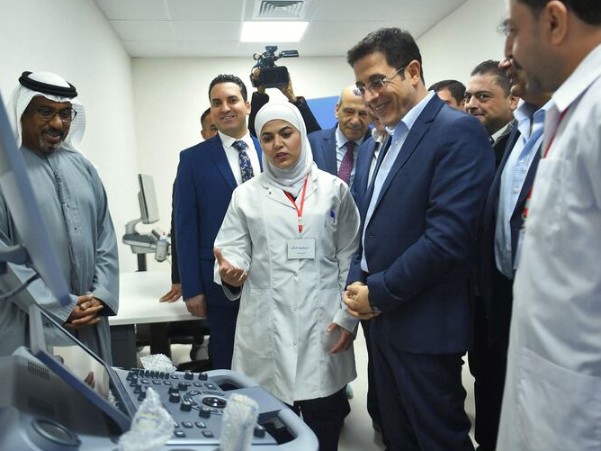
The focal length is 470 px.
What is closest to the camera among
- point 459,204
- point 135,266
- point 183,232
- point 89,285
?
point 459,204

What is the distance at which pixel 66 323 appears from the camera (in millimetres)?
1638

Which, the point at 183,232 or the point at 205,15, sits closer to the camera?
the point at 183,232

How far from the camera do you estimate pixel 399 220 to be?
1392mm

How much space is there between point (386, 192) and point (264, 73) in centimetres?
133

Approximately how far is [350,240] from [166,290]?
132cm

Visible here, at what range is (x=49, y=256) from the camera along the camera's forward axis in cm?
48

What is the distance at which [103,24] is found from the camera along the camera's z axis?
13.9ft

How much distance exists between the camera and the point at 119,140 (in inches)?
181

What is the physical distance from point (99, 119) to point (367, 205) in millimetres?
3055

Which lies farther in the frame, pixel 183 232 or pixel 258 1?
pixel 258 1

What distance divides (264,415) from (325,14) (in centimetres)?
449

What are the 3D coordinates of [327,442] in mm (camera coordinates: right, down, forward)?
(99, 780, 1718)

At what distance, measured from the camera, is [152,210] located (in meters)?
3.07

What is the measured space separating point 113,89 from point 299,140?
11.1ft

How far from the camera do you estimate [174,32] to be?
4839 mm

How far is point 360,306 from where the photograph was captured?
1.46 meters

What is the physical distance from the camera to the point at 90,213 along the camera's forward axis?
1765 millimetres

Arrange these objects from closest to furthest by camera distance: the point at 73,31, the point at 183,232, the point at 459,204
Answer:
the point at 459,204 → the point at 183,232 → the point at 73,31

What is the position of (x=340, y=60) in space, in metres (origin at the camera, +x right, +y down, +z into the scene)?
(0.52, -2.13, 6.13)

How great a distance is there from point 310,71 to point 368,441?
4.85 metres

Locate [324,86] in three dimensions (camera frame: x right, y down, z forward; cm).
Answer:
(31, -179, 612)

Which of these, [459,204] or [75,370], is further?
[459,204]
